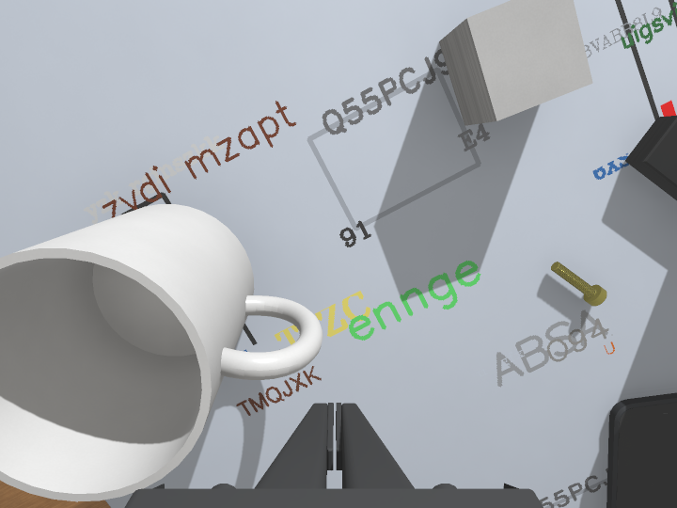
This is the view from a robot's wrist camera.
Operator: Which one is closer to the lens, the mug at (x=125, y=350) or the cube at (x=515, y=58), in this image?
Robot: The cube is closer to the camera.
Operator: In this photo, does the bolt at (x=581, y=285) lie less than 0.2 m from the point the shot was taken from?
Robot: No
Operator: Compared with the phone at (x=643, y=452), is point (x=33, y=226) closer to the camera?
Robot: Yes
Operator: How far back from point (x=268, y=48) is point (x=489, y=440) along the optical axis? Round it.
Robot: 0.06 m more distance.
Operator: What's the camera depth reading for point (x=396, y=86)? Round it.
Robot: Maybe 0.23 m.
